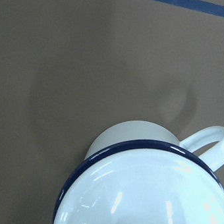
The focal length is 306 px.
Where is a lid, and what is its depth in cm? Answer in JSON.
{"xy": [146, 197], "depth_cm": 16.0}
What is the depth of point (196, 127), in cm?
28.2
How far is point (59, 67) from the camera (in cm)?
27.7
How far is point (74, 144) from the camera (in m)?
0.282
